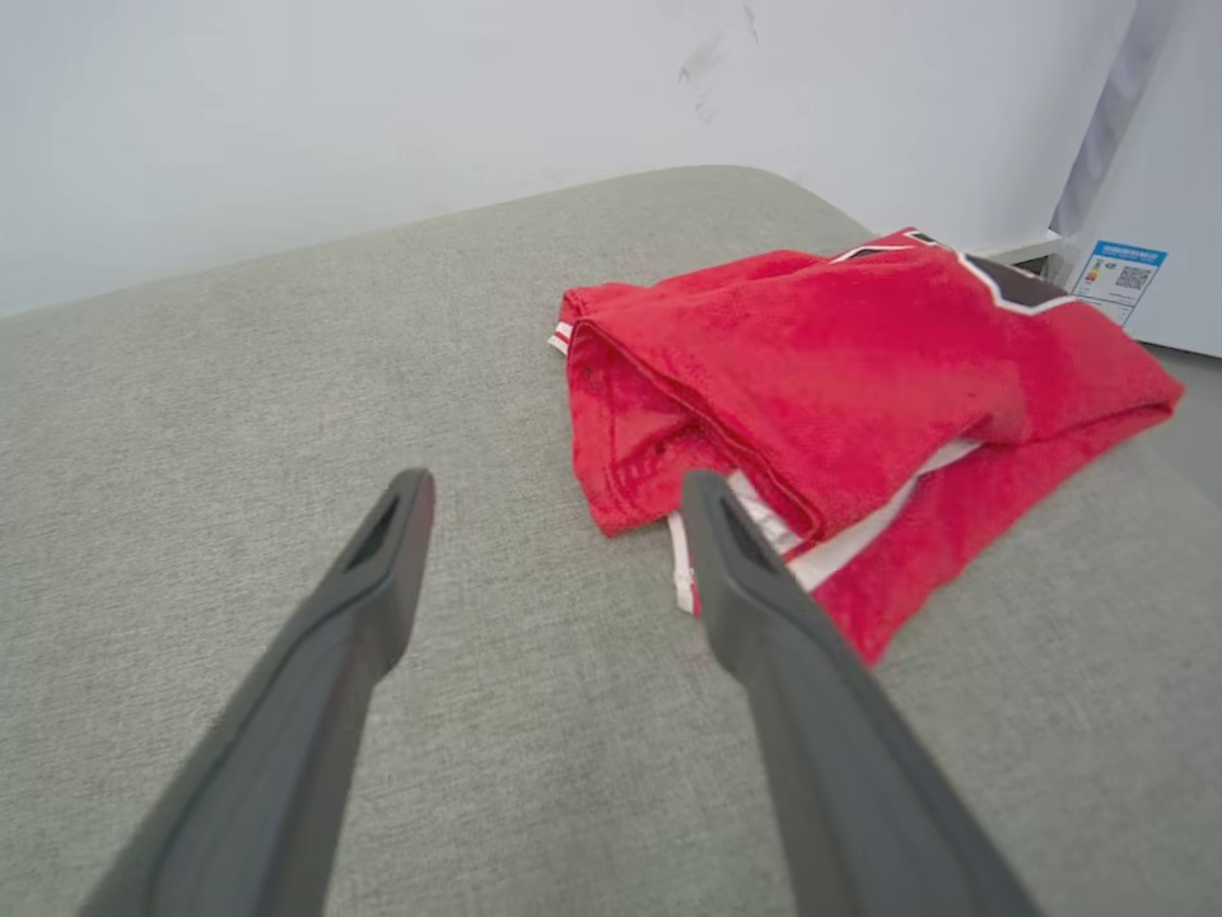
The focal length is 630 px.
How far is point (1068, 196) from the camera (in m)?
0.77
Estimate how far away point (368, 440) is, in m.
0.26
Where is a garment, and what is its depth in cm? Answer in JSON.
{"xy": [892, 380], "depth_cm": 21.0}
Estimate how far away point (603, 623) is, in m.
0.20
